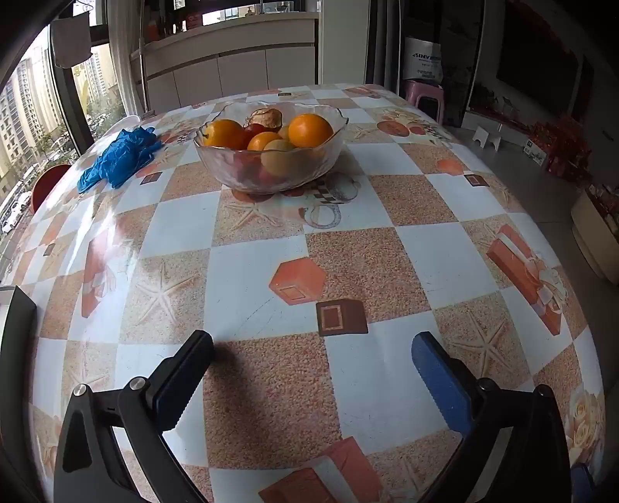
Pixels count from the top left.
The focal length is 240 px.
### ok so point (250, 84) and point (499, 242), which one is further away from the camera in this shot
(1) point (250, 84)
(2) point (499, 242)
1

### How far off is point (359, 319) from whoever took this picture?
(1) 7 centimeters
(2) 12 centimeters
2

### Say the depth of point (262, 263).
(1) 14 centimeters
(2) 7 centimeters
1

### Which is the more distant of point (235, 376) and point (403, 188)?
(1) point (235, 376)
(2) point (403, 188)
2

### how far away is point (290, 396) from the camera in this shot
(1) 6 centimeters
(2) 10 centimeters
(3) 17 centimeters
2

